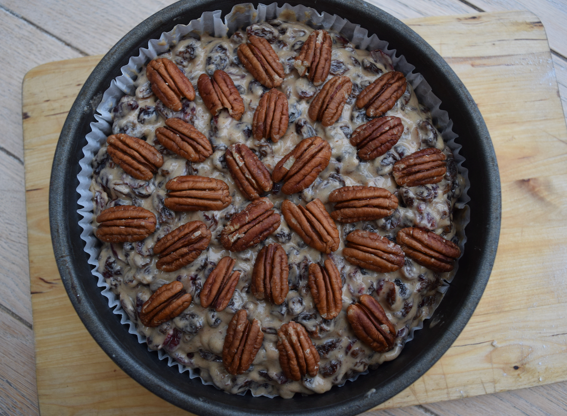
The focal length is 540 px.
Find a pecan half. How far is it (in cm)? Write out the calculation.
Location: (362, 203)
Endpoints: (329, 201), (397, 202)
Size in the image = √((397 - 329)² + (202 - 201)²) = 68 px
True size ≈ 3.4 cm
Distance from the camera = focal length · true size / size in the image = 540 · 3.4 / 68 = 27.0 cm
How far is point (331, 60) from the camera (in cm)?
29.5
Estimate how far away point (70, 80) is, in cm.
34.2
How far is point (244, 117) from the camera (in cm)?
28.4
